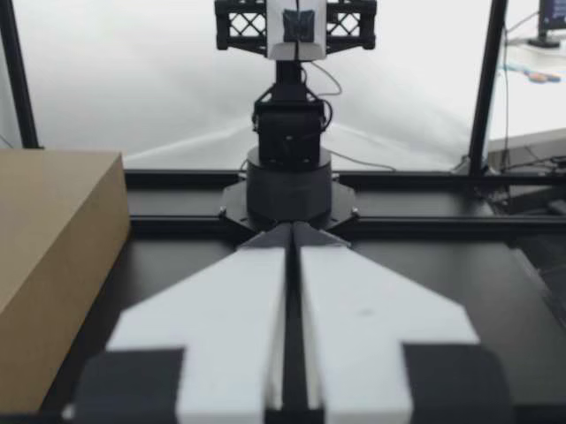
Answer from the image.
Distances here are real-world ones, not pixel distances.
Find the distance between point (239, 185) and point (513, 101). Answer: About 75.0 cm.
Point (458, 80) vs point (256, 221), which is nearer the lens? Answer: Point (256, 221).
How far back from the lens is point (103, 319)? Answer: About 62.5 cm.
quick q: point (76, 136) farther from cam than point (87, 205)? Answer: Yes.
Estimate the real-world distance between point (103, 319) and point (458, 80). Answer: About 65.6 cm.
